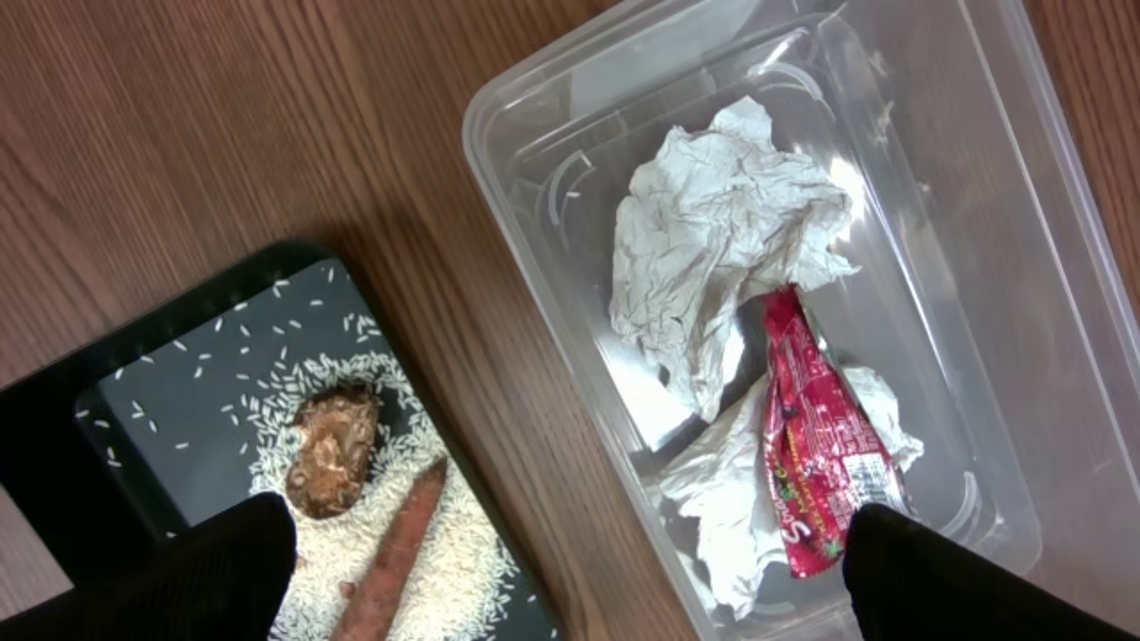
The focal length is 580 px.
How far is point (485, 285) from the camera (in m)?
0.298
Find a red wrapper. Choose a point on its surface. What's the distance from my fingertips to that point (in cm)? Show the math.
Where the fingertips would meet: pixel (566, 527), depth ≈ 9.5 cm
Red wrapper: pixel (829, 463), depth ≈ 27.2 cm
Forward = object depth − fingertip depth = 27.2 − 9.5 = 17.7 cm
Right of the fingertips ≈ 12.3 cm
Down from the fingertips ≈ 3.3 cm
Straight-line distance = √(forward² + right² + down²) = √(17.7² + 12.3² + 3.3²) = 21.8 cm
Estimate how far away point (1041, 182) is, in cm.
21.2
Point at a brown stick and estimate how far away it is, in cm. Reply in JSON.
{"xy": [369, 613], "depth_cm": 28.7}
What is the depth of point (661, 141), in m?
0.288
